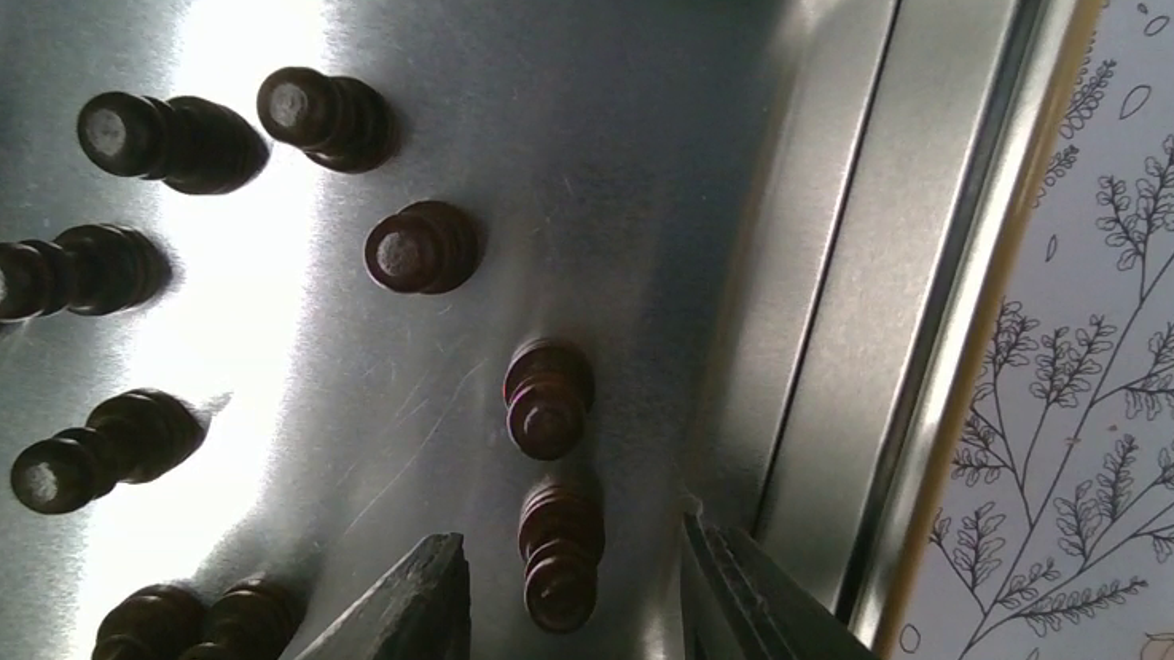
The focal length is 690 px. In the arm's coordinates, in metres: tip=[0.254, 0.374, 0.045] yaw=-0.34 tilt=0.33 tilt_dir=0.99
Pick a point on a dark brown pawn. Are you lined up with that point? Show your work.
Dark brown pawn: pixel (322, 112)
Going straight down, the gripper lands at: (582, 514)
Gap right in the image ≈ -0.035 m
Gap up in the image ≈ 0.064 m
Image right, in the arm's axes = (cos(yaw), sin(yaw)) = (cos(-0.34), sin(-0.34)) = (0.943, -0.333)
Image up, in the arm's axes = (-sin(yaw), cos(yaw)) = (0.333, 0.943)
Move = gap right × image right + gap up × image up = -0.035 × (0.943, -0.333) + 0.064 × (0.333, 0.943) = (-0.012, 0.072) m
New position = tip + move = (0.254, 0.374) + (-0.012, 0.072) = (0.242, 0.446) m
Length of the move = √((-0.012)² + 0.072²) = 0.073 m
Lined up (within 0.02 m)? 0.073 ≥ 0.02, so no
